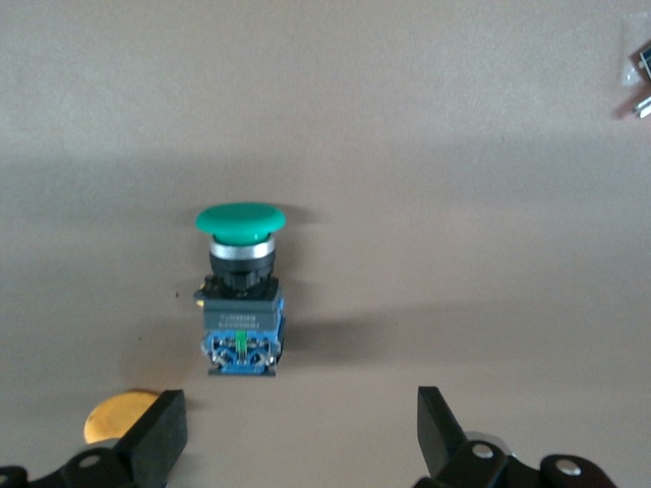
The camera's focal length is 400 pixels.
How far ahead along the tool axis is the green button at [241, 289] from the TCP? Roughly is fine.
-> 15mm.
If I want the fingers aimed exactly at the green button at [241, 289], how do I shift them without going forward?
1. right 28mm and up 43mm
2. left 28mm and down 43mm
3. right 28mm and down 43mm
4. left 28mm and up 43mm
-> 4
